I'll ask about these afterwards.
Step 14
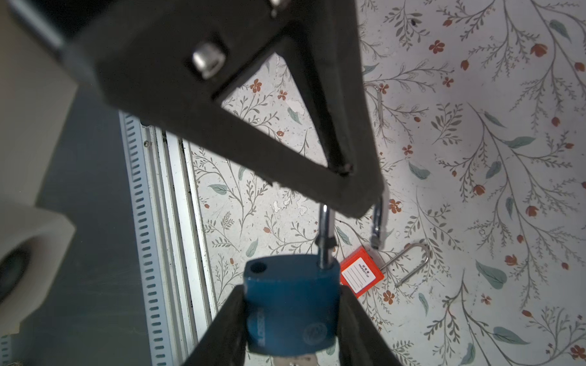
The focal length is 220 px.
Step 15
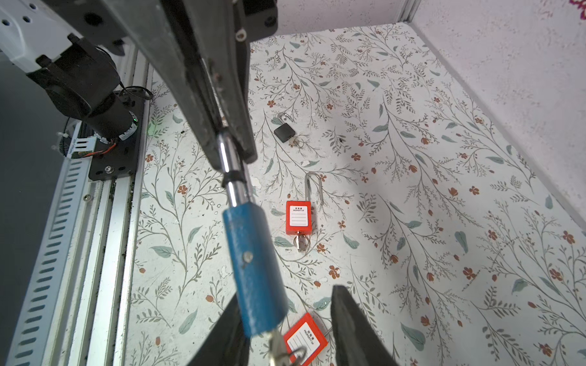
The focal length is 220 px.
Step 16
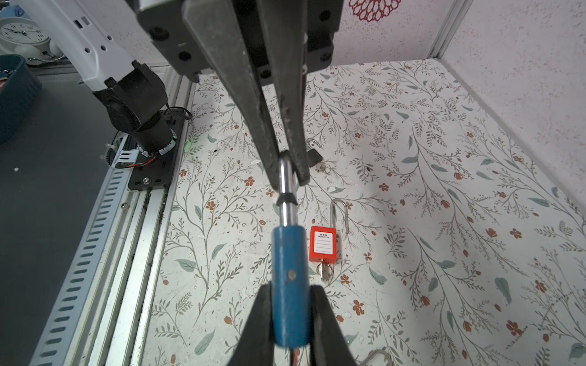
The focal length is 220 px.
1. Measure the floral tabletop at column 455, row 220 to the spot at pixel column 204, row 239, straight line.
About 0.42 meters
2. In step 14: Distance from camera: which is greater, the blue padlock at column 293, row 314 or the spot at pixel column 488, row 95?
The spot at pixel column 488, row 95
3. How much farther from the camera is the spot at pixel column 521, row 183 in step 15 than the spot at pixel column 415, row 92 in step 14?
0.12 meters
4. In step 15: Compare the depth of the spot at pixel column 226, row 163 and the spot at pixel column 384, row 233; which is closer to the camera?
The spot at pixel column 226, row 163
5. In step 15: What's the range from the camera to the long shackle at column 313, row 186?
About 0.38 meters
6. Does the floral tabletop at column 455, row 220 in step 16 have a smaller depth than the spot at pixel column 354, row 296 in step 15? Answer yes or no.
No
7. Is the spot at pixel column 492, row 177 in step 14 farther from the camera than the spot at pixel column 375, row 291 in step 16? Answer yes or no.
No
